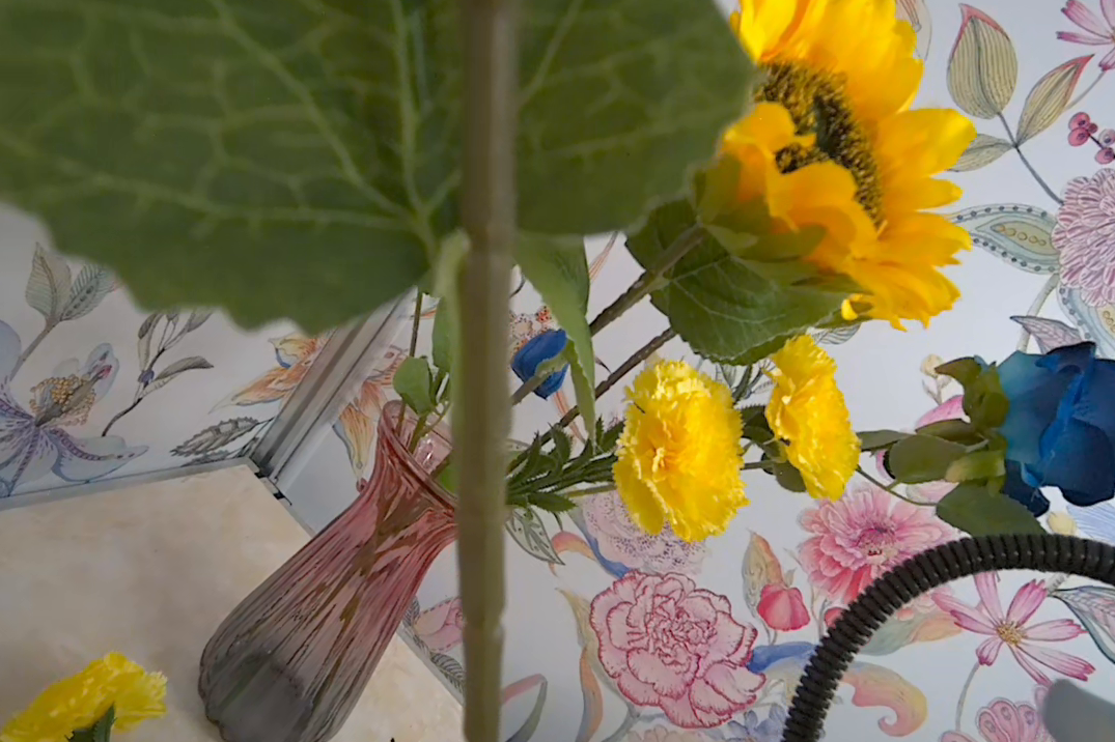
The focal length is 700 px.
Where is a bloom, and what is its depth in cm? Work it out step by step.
Location: (672, 638)
Endpoints: (620, 691), (729, 605)
Apparent size = √((729 − 620)² + (691 − 605)²) = 139 px
True size ≈ 13.1 cm
Depth = focal length × true size ÷ apparent size = 700 × 13.1 ÷ 139 = 66.0 cm
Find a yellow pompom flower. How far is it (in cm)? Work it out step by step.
Location: (678, 465)
Endpoints: (673, 360), (683, 538)
Apparent size = √((683 − 673)² + (538 − 360)²) = 178 px
True size ≈ 7.0 cm
Depth = focal length × true size ÷ apparent size = 700 × 7.0 ÷ 178 = 27.5 cm
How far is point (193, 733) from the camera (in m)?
0.427
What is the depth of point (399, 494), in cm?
39.6
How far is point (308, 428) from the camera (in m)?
0.737
